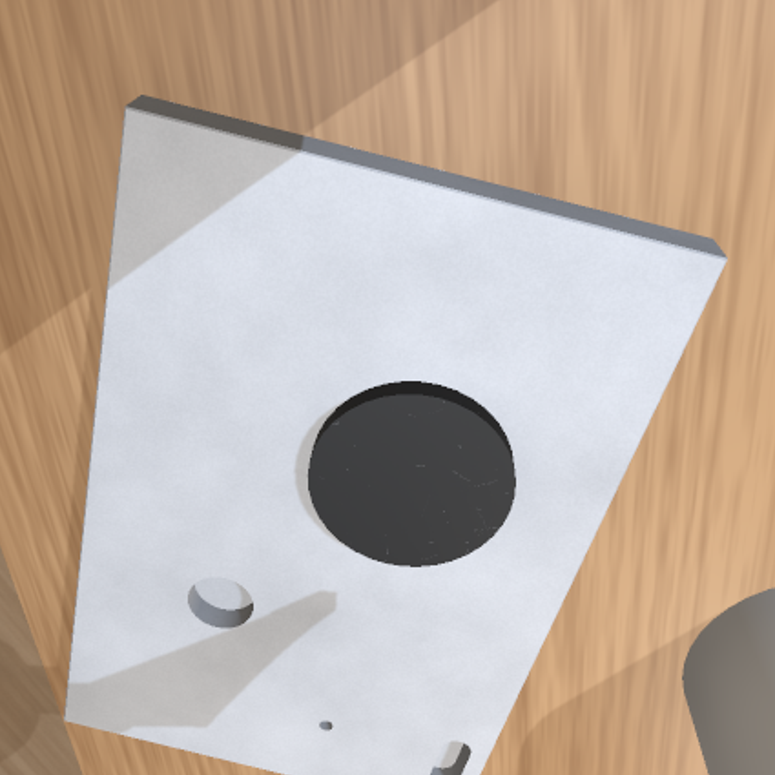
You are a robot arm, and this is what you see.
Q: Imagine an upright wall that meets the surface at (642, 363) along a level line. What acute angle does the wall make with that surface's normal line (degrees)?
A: 0
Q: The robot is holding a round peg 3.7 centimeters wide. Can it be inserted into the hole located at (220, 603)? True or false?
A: False.
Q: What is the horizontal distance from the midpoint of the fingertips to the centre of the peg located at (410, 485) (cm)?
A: 1.0
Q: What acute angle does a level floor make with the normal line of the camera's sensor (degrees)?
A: 62
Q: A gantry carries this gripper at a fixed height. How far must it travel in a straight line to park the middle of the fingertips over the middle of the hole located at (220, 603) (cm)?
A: 7.4
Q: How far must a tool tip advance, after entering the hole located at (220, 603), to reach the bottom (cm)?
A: 0.8
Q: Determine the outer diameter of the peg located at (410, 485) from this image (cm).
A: 5.5
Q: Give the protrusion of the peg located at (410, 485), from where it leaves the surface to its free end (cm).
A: 0.7
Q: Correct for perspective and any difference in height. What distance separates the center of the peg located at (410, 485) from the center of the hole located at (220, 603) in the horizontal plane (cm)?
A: 7.6
